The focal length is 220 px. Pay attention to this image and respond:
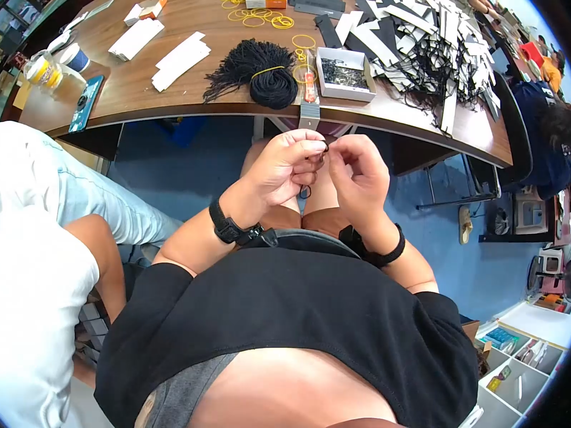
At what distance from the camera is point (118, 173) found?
106.2cm

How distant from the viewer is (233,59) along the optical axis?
32.0 cm

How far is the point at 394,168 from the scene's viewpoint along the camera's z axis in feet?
3.715

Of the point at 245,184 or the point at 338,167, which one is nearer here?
the point at 338,167

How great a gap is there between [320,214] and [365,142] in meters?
0.281

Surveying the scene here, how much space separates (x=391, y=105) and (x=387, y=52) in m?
0.116

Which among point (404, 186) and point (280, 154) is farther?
point (404, 186)

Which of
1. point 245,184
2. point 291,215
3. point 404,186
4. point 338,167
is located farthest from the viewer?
point 404,186

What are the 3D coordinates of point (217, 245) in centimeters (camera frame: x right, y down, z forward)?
(-9.7, 4.6, 30.3)

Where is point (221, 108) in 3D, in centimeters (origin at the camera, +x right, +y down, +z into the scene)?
(-11.0, -18.7, 34.6)

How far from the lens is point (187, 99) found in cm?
33.2

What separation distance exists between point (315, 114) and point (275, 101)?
0.068 meters

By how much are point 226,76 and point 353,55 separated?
0.251m

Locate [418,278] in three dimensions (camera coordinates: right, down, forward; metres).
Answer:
(0.216, 0.103, 0.298)

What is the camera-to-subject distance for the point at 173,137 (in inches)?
39.56

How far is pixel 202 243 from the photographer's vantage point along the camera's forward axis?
0.981 ft

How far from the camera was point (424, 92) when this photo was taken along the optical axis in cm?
35.1

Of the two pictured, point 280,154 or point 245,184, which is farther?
point 245,184

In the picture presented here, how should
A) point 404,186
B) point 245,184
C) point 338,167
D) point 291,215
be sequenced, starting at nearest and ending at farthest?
point 338,167 < point 245,184 < point 291,215 < point 404,186

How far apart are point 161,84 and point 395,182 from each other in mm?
1224

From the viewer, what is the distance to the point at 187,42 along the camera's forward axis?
0.332m

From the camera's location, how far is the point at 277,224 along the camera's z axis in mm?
507

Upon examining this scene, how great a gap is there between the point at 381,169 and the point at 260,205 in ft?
0.512
